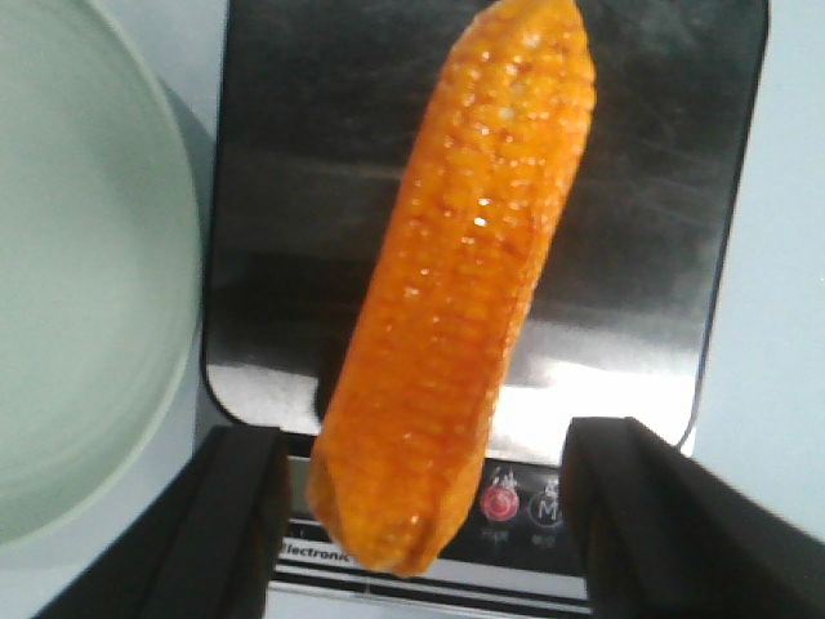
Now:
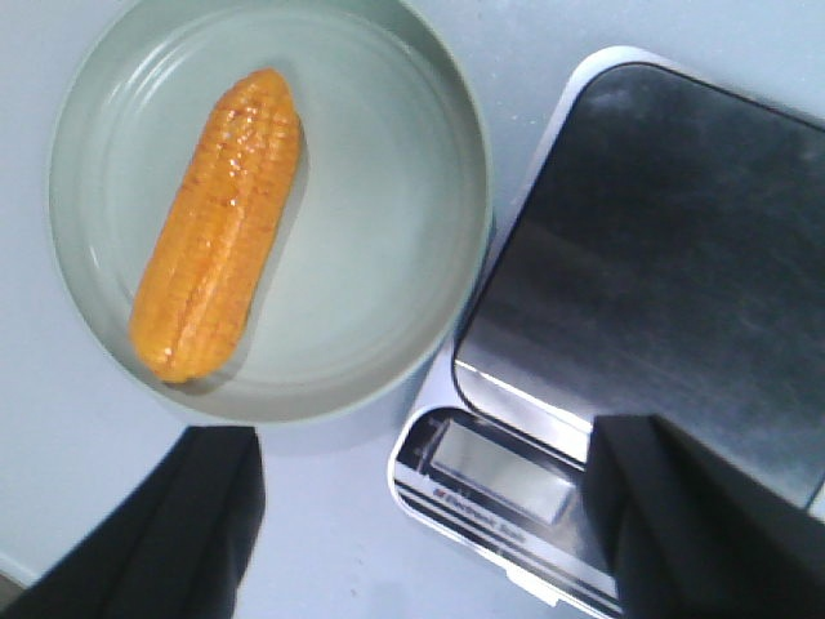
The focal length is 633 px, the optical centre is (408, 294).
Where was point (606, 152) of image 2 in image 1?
[294, 39]
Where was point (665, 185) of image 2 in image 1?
[383, 58]
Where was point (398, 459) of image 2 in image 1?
hidden
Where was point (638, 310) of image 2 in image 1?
hidden
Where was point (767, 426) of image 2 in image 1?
[609, 322]
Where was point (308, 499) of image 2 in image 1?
hidden
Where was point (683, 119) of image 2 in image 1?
out of view
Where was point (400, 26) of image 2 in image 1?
out of view
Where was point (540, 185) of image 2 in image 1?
[228, 110]
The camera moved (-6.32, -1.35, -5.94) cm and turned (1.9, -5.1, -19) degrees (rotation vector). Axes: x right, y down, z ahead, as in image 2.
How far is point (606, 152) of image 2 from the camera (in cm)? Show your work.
Match in image 1: (294, 39)
Lens distortion: small
With the camera's turn undone = (294, 39) rotated by (-1.9, 5.1, 19) degrees = (435, 51)
Shift in x = 435 - 606 = -171 px
Pixels from centre = 435 - 408 = 27 px
Depth = (focal length * move right - pixels from centre * move ahead) / shift = (633 * (-6.32) - 27 * (-5.94)) / (-171) = (-4000.56 - (-160.38)) / (-171) = -3840.18 / (-171) = 22.5 cm
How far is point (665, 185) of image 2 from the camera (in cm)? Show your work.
Match in image 1: (383, 58)
Lens distortion: small
With the camera's turn undone = (383, 58) rotated by (-1.9, 5.1, 19) degrees = (513, 94)
Shift in x = 513 - 665 = -152 px
Pixels from centre = 513 - 408 = 105 px
Depth = (focal length * move right - pixels from centre * move ahead) / shift = (633 * (-6.32) - 105 * (-5.94)) / (-152) = (-4000.56 - (-623.7)) / (-152) = -3376.86 / (-152) = 22.2 cm
